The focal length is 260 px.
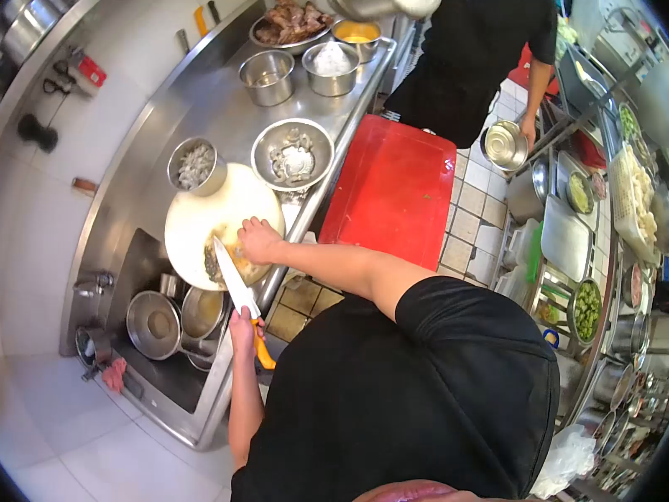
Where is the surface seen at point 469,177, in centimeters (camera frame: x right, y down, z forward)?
(94.4, -50.0, 156.7)

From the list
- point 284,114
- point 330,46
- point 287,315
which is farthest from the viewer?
point 287,315

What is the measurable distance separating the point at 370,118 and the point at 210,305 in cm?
107.0

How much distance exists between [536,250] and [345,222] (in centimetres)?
105.8

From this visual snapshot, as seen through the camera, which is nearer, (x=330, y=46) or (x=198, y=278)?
(x=198, y=278)

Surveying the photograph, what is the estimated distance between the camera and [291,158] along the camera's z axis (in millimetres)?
748

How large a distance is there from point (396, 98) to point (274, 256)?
3.095 ft

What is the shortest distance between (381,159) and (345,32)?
0.564 metres

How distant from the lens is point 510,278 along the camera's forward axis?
115.5 centimetres

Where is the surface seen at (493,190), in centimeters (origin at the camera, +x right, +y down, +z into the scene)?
(112.4, -40.5, 153.4)

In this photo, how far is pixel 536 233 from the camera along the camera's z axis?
1104 mm

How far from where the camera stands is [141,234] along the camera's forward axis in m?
0.833

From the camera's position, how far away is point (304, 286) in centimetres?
148.2

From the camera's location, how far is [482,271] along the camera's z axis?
57.69 inches

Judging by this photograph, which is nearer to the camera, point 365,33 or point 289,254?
point 289,254

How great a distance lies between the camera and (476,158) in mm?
1566

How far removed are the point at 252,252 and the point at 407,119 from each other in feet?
3.294

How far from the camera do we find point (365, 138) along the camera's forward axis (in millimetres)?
1032

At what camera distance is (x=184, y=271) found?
636mm

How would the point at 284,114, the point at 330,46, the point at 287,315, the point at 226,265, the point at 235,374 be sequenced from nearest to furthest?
the point at 235,374, the point at 226,265, the point at 330,46, the point at 284,114, the point at 287,315

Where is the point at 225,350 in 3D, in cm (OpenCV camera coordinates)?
(-34.1, 31.8, 72.2)

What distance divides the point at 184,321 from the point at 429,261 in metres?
1.031

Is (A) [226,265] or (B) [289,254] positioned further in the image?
(A) [226,265]
